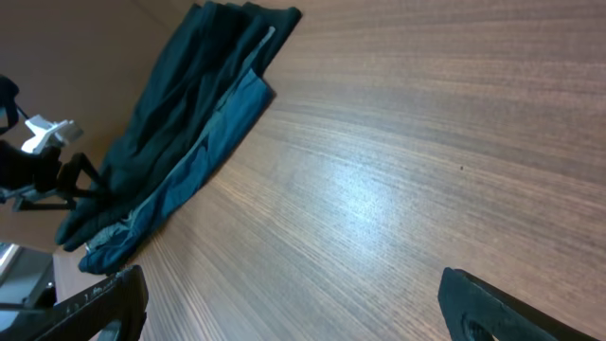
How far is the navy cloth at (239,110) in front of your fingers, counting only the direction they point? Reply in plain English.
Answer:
The approach-axis offset between the TCP and the navy cloth at (239,110) is 15.6in.
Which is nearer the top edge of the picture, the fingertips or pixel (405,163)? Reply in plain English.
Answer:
Pixel (405,163) is closer to the top edge than the fingertips.
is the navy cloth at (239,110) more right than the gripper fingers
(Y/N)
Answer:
N.
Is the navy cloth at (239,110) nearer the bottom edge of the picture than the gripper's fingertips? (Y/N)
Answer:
N.
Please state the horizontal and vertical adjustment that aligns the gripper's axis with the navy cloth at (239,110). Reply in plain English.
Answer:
The in-plane displacement from the gripper axis to the navy cloth at (239,110) amounts to 3.8in left and 1.7in down.
